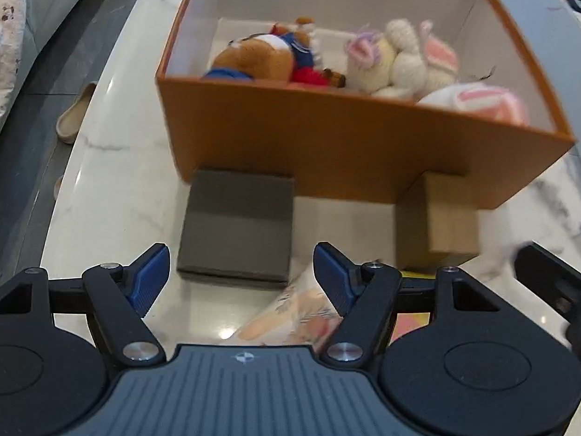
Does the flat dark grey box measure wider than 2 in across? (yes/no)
Yes
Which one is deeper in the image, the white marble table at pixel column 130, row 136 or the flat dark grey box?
The white marble table
